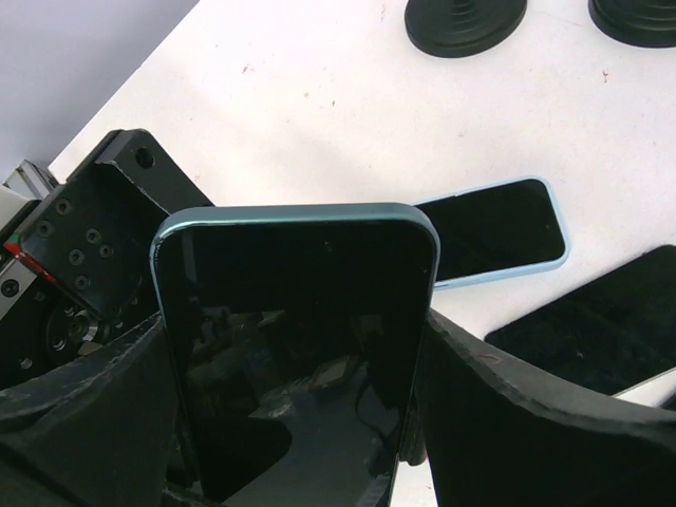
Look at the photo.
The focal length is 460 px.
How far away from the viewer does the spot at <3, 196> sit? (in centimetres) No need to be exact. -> around 15 centimetres
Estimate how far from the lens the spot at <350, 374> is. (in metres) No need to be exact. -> around 0.12 metres
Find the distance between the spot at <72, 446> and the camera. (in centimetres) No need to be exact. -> around 7 centimetres
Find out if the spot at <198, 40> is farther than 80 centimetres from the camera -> nope
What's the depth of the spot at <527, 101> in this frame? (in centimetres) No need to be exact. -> around 40 centimetres
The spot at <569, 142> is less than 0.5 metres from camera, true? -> yep
